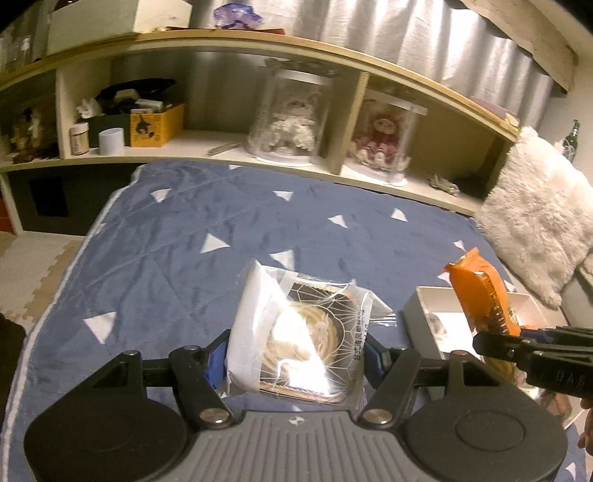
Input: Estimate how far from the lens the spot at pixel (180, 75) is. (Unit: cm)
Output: It's about 62.9 centimetres away.
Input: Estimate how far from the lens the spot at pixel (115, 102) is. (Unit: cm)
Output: It's about 51.9 centimetres away.
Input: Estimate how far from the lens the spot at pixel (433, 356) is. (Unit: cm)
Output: It's about 29.2 centimetres away.
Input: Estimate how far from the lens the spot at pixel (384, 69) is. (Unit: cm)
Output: It's about 43.1 centimetres away.
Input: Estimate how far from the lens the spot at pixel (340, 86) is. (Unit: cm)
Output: It's about 51.8 centimetres away.
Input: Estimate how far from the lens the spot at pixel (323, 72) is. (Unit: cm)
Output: It's about 49.2 centimetres away.
